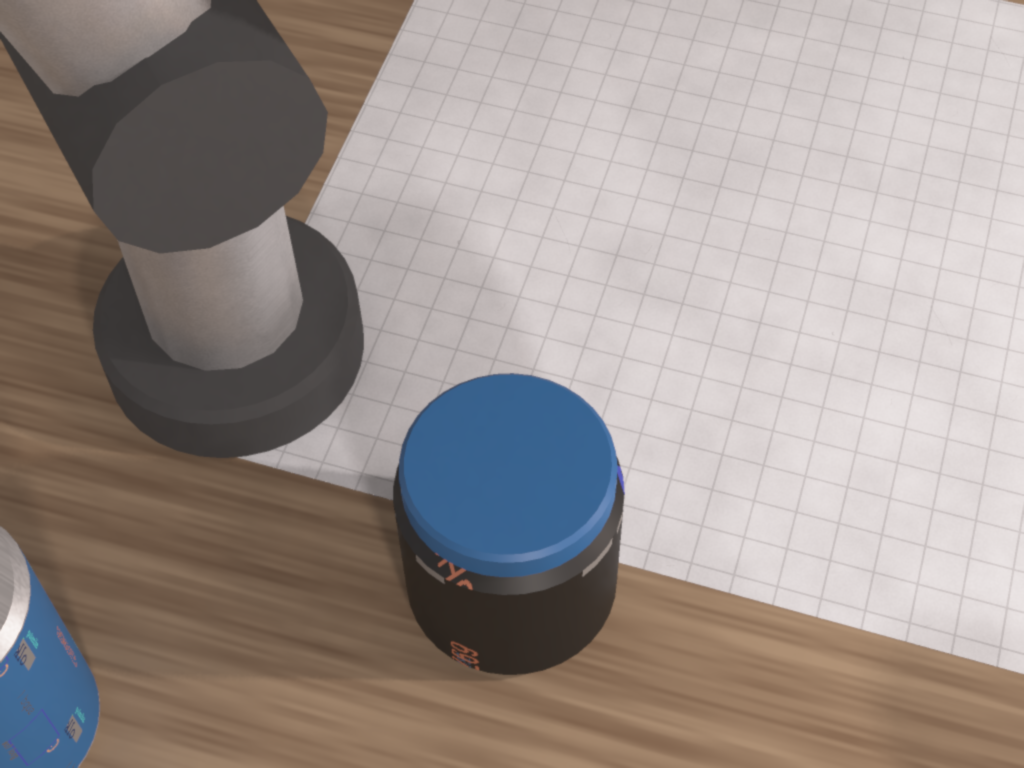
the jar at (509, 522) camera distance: 55.9 cm.
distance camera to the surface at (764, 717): 62.1 cm.
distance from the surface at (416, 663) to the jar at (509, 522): 10.4 cm.
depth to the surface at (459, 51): 81.3 cm.
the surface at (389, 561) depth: 65.9 cm.
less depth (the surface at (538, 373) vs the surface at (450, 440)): The surface at (450, 440).
